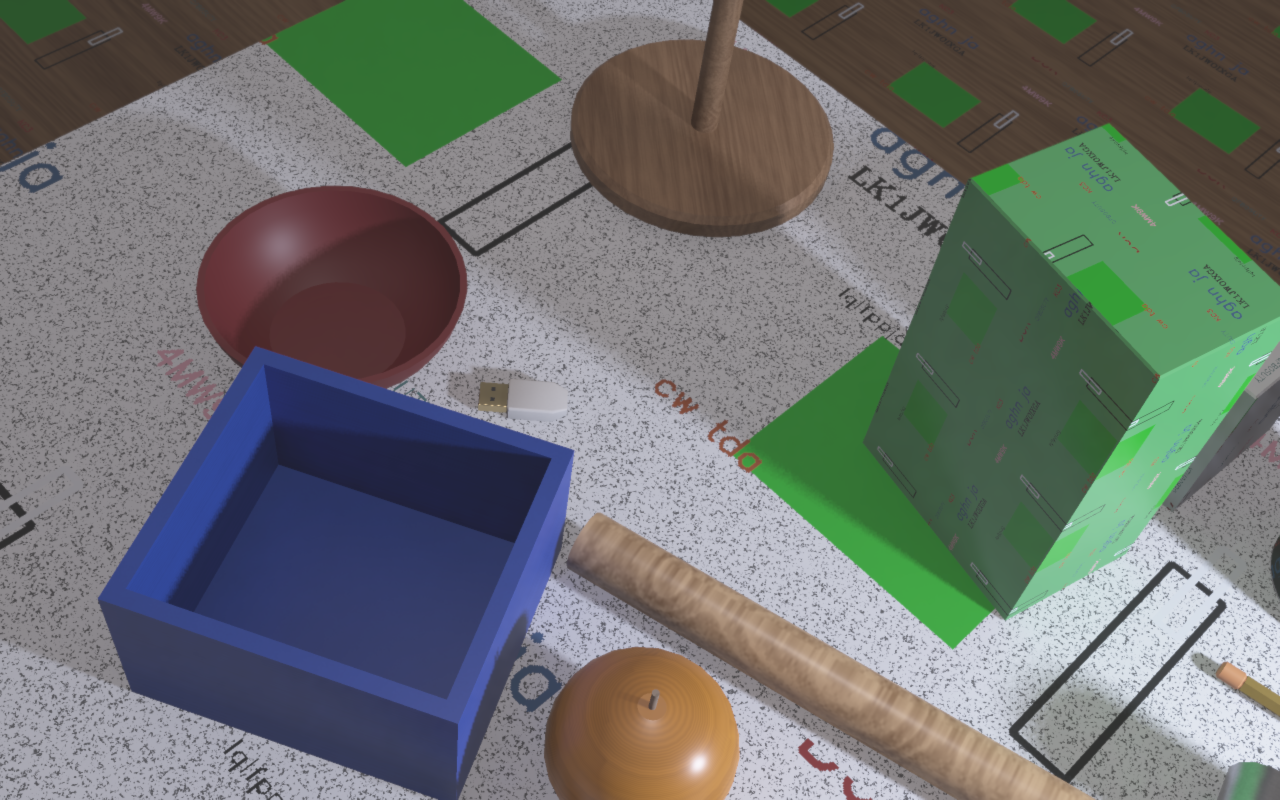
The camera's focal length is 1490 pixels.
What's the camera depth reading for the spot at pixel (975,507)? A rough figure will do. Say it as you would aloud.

twenty-three inches

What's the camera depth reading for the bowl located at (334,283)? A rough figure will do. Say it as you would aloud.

twenty-six inches

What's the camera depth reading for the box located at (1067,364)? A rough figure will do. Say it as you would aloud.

twenty inches

